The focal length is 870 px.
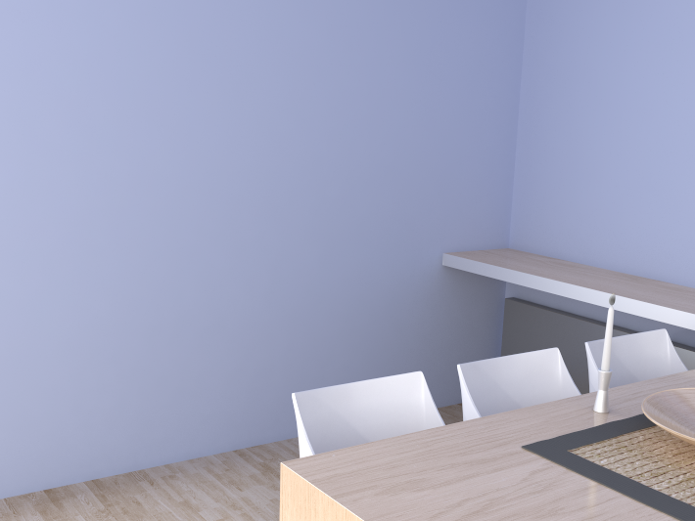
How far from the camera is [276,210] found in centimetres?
386

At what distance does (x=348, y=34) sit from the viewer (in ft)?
12.9

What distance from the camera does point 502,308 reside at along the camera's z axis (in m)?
4.73

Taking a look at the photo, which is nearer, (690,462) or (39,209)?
(690,462)

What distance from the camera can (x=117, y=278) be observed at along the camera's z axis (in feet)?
11.5

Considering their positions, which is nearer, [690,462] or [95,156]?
[690,462]

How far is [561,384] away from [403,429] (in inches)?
24.8

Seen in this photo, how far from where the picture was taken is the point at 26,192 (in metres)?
3.28

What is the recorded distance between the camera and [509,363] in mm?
2800

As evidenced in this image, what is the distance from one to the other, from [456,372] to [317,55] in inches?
72.0

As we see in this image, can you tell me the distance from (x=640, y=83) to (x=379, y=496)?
2.73 meters

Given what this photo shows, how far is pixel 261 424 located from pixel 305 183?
1126mm

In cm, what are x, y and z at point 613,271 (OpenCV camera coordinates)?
(126, 5, 407)

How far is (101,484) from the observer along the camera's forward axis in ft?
11.7

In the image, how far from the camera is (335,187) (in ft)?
13.2

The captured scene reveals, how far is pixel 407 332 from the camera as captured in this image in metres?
4.39

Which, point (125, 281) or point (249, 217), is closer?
point (125, 281)

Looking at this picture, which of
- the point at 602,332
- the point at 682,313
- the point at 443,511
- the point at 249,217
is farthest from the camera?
the point at 602,332

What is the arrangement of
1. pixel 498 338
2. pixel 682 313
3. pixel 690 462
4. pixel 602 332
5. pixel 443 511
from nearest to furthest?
pixel 443 511, pixel 690 462, pixel 682 313, pixel 602 332, pixel 498 338

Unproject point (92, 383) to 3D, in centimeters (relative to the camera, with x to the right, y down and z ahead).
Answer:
(-102, 50, 353)

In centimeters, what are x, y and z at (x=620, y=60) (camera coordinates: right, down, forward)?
(126, -92, 399)

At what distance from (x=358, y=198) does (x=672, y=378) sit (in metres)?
1.79

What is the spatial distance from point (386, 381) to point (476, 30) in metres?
2.40
